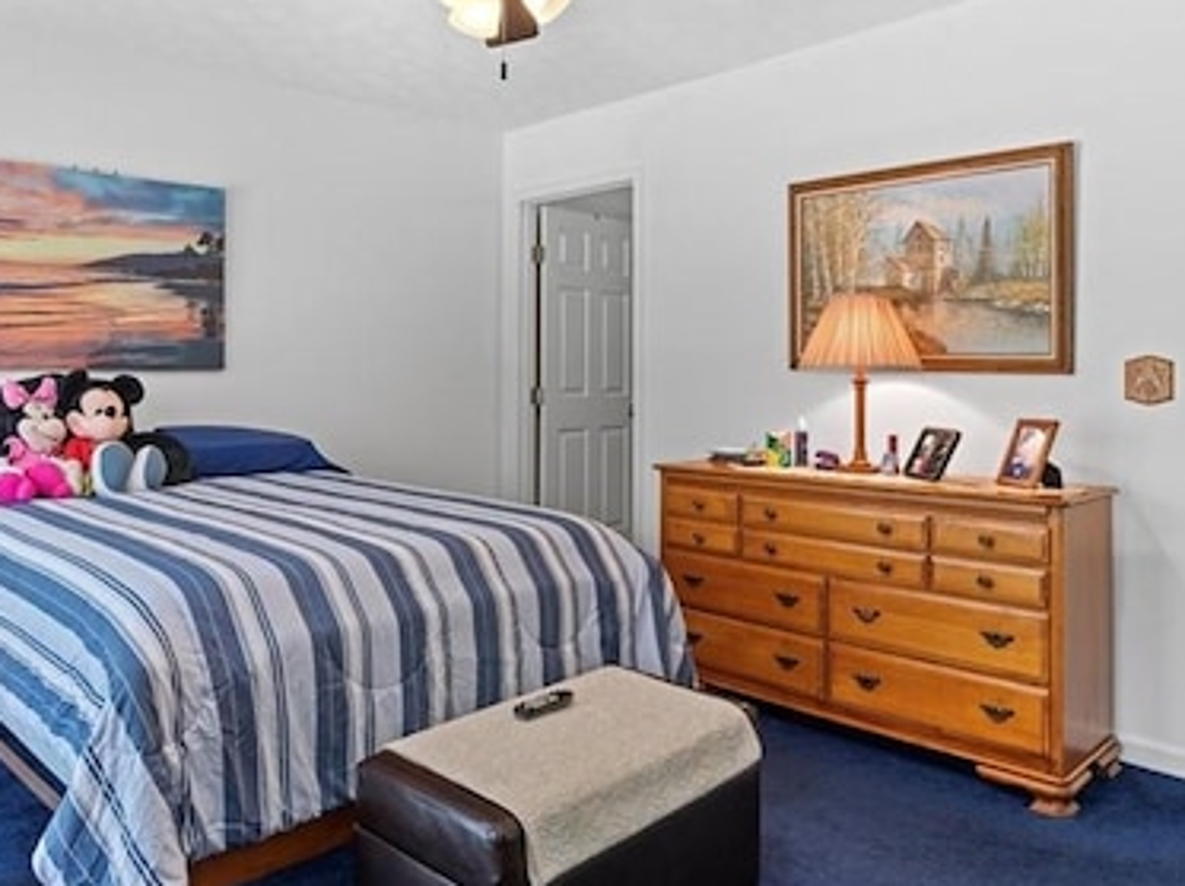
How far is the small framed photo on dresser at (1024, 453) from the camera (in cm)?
297.3
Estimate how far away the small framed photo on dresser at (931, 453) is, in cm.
317.0
